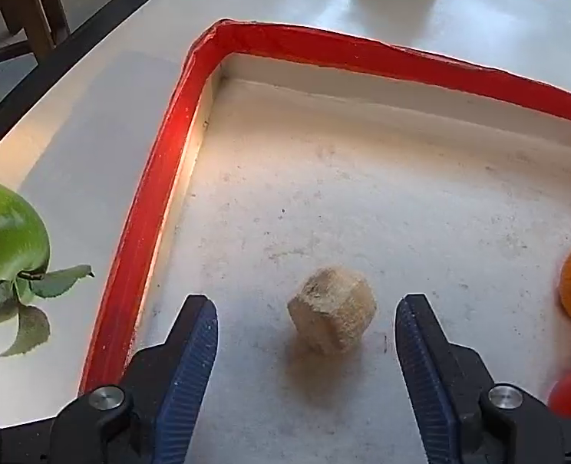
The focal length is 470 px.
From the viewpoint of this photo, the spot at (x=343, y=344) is 135 mm away.
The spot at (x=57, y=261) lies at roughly 156 mm from the camera.
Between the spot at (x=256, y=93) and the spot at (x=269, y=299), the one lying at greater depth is the spot at (x=256, y=93).
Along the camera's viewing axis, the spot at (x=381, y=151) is 186 mm out.
